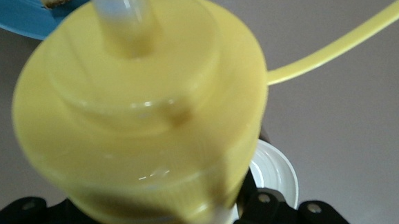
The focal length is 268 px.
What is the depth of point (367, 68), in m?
0.303
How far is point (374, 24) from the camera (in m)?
0.267
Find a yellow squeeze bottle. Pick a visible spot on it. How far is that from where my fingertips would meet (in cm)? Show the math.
Where the fingertips would meet: pixel (185, 172), depth ≈ 16.4 cm
Yellow squeeze bottle: pixel (143, 116), depth ≈ 6.8 cm
Ahead = object depth - fingertip depth = 6.8 - 16.4 = -9.6 cm
Right of the fingertips ≈ -0.4 cm
Down from the fingertips ≈ -4.9 cm
Total distance = √(ahead² + right² + down²) = √((-9.6)² + (-0.4)² + (-4.9)²) = 10.8 cm
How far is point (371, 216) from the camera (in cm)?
39.3
